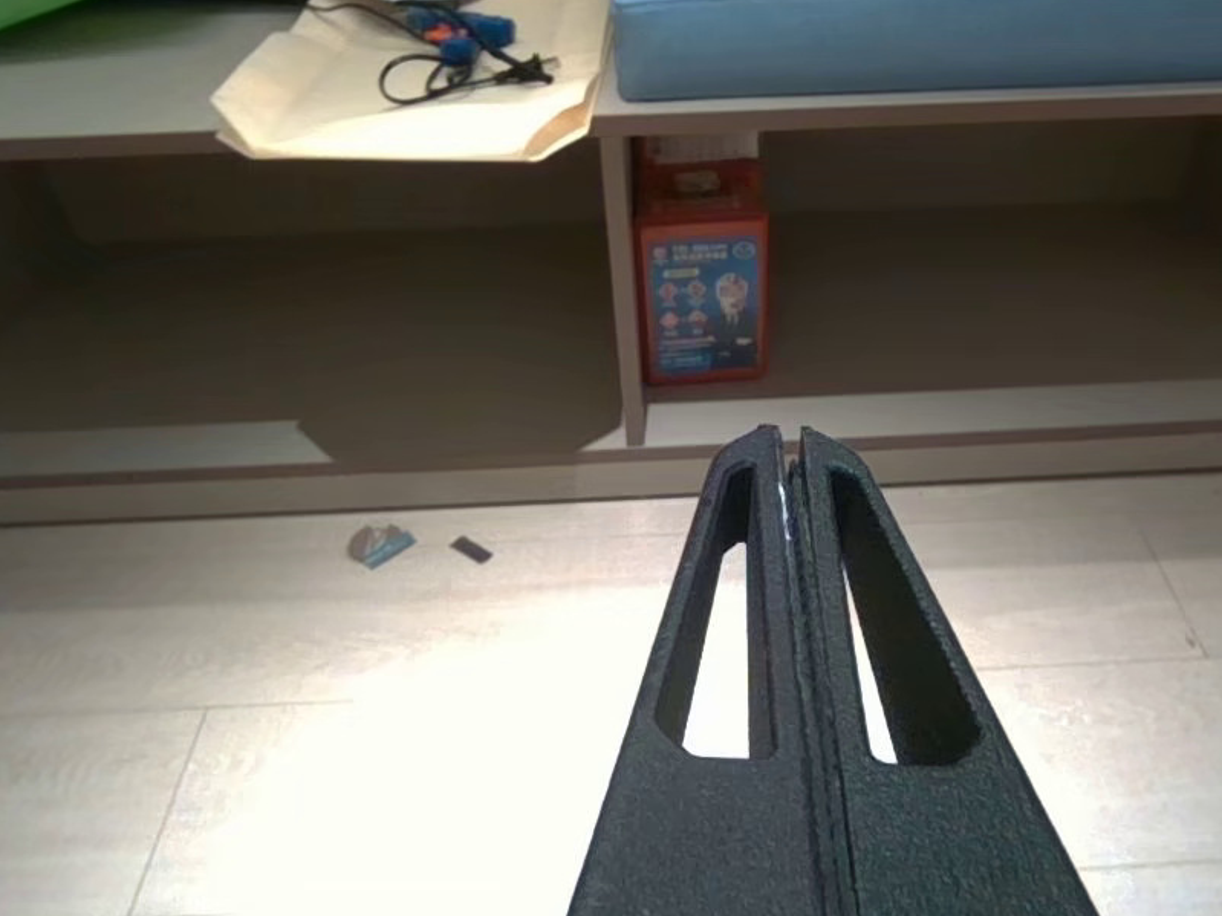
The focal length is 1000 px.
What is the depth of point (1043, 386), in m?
1.103
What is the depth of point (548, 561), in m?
1.022
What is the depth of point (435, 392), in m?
1.116
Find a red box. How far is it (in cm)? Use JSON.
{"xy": [699, 199], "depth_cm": 102.7}
